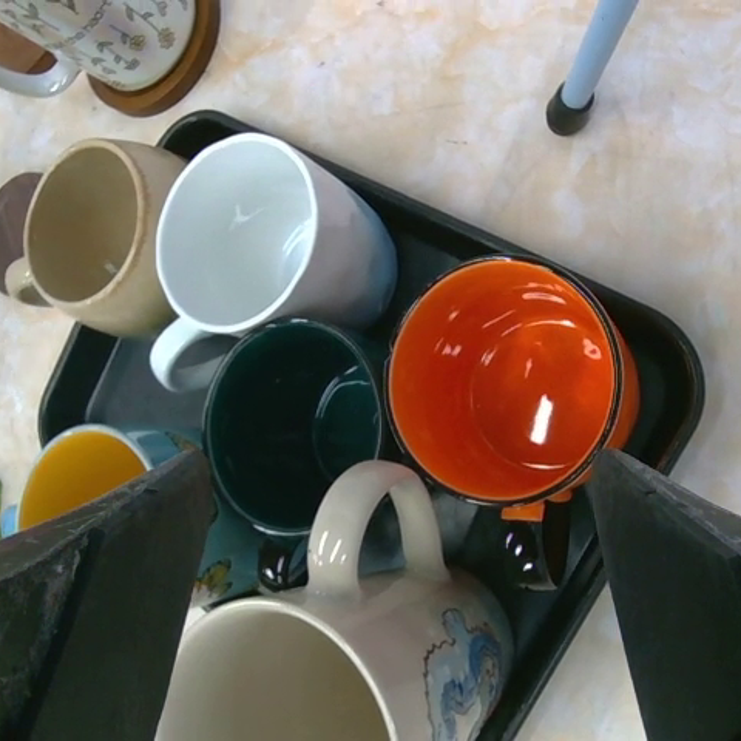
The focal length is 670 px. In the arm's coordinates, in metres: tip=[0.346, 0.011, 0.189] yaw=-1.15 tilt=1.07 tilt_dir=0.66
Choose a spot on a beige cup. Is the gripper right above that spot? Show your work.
Beige cup: pixel (84, 270)
Going straight down, the gripper lands at: (553, 473)
Error right in the picture ≈ -0.228 m
Error up in the picture ≈ 0.104 m
Picture right, in the arm's axes = (cos(yaw), sin(yaw)) = (cos(-1.15), sin(-1.15)) = (0.408, -0.913)
Picture up, in the arm's axes = (-sin(yaw), cos(yaw)) = (0.913, 0.408)
Move = error right × picture right + error up × picture up = -0.228 × (0.408, -0.913) + 0.104 × (0.913, 0.408) = (0.002, 0.251) m
Goal = tip + move = (0.346, 0.011) + (0.002, 0.251) = (0.348, 0.262) m
Distance to move = √(0.002² + 0.251²) = 0.251 m
Lined up (within 0.02 m)? 0.251 ≥ 0.02, so no
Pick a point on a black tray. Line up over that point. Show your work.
Black tray: pixel (102, 366)
Going straight down, the gripper lands at: (553, 473)
Error right in the picture ≈ -0.294 m
Error up in the picture ≈ 0.069 m
Picture right, in the arm's axes = (cos(yaw), sin(yaw)) = (cos(-1.15), sin(-1.15)) = (0.408, -0.913)
Picture up, in the arm's axes = (-sin(yaw), cos(yaw)) = (0.913, 0.408)
Move = error right × picture right + error up × picture up = -0.294 × (0.408, -0.913) + 0.069 × (0.913, 0.408) = (-0.057, 0.297) m
Goal = tip + move = (0.346, 0.011) + (-0.057, 0.297) = (0.289, 0.308) m
Distance to move = √((-0.057)² + 0.297²) = 0.302 m
Lined up before moving (within 0.02 m)? 0.302 ≥ 0.02, so no
